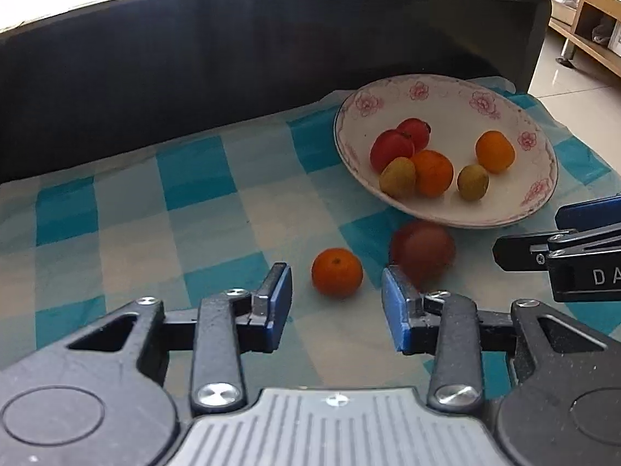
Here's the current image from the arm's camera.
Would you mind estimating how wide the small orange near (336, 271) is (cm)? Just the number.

3.2

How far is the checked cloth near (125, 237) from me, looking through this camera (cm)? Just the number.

26.0

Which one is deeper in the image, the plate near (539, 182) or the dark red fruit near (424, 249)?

plate

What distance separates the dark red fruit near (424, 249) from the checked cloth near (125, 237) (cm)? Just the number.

20.4

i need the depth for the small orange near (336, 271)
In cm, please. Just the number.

23.4

